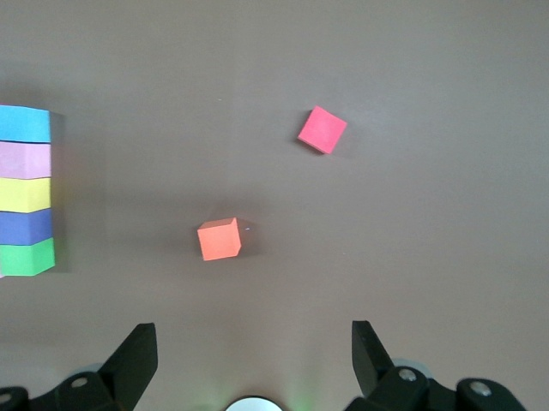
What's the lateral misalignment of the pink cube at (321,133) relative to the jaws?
Right 9.0 cm.
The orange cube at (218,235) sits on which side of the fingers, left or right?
Left.
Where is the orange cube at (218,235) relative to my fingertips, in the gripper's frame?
Left 8.9 cm; down 4.1 cm; forward 42.7 cm.
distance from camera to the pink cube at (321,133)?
Around 56.2 cm.
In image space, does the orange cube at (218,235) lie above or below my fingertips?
Above.
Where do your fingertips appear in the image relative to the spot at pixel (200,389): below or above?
Above.
